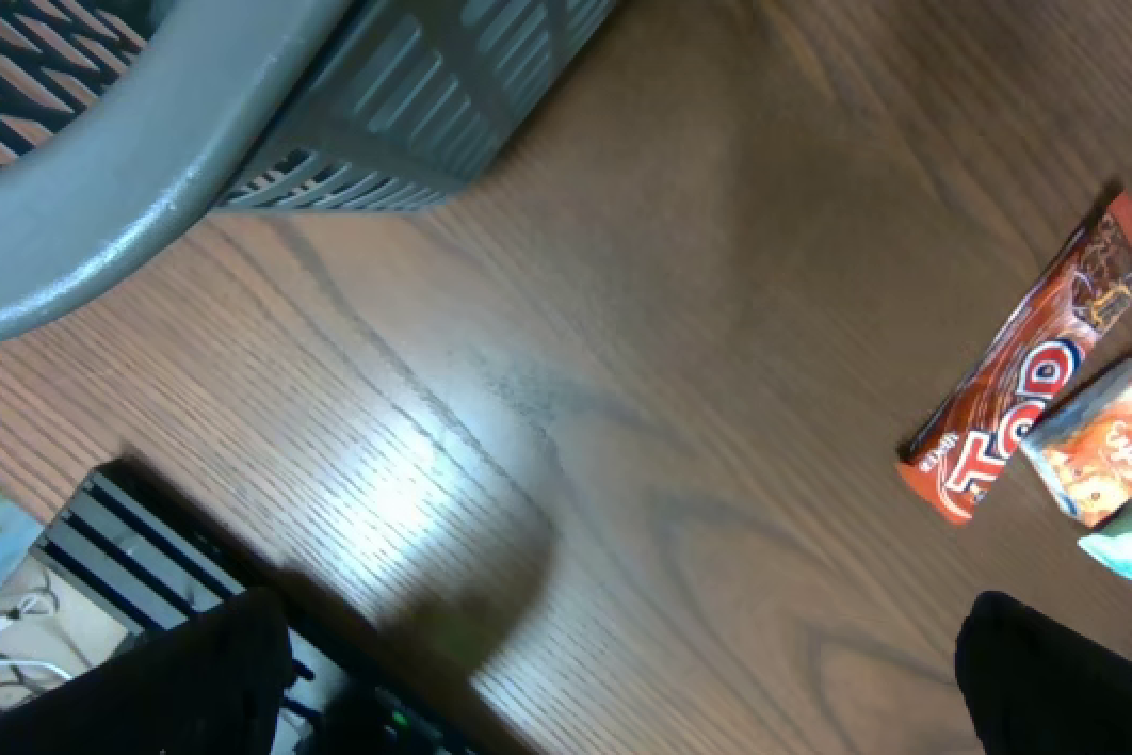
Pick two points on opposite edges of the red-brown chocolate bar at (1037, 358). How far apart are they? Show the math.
True span ≈ 4.0 cm
Opposite edges: (1001, 330), (1066, 381)
Span in pixels = √((1066 − 1001)² + (381 − 330)²) = 83 px
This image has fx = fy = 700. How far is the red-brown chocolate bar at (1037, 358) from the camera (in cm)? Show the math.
Distance from the camera = focal length × true span ÷ span in pixels = 700 × 4.0 ÷ 83 = 33.7 cm
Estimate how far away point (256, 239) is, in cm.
35.7
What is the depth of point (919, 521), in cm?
37.4
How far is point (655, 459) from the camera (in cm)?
37.0
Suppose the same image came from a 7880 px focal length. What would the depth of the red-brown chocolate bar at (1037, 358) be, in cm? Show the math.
Distance from the camera = focal length × true span ÷ span in pixels = 7880 × 4.0 ÷ 83 = 379.8 cm
